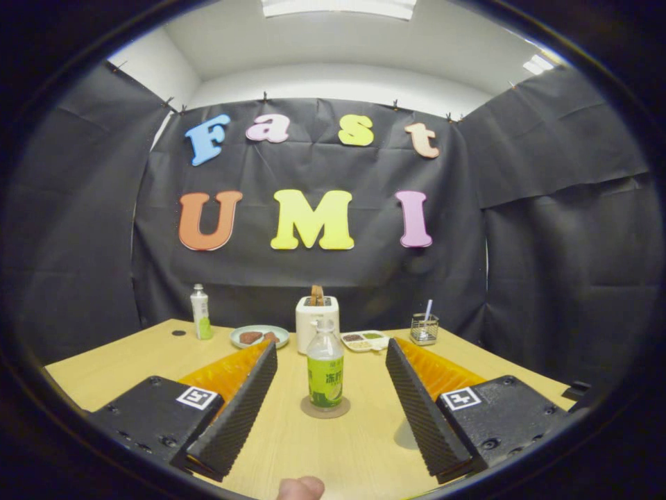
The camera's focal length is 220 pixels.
Q: Estimate the distance between the camera and the round brown coaster seen at (x=325, y=414). (Unit: centimeters) Leave out the unit.
A: 28.7
Q: Is the distance from the camera to pixel (x=382, y=247) greater than the distance to the small divided dish seen at (x=365, y=340)? (Y/N)
A: Y
Q: Range to pixel (x=404, y=167) (centimeters)? Leave out the unit.
A: 94.7
Q: Pixel (x=479, y=182): more than 210 centimetres from the lens or not? (Y/N)
A: N
Q: Can you tell if pixel (x=357, y=396) is more than 50 centimetres away from the camera? (Y/N)
A: N
Q: Which sits further from the lens, pixel (x=175, y=185) or pixel (x=473, y=214)?
A: pixel (x=473, y=214)
Q: Need depth of pixel (x=218, y=161) from the camera. (Unit: centimeters) Leave out the unit.
A: 87.3
Q: distance the small divided dish seen at (x=365, y=340) and the round brown coaster seen at (x=325, y=414)
(Unit: centimeters) Leave out the unit.
A: 37.9
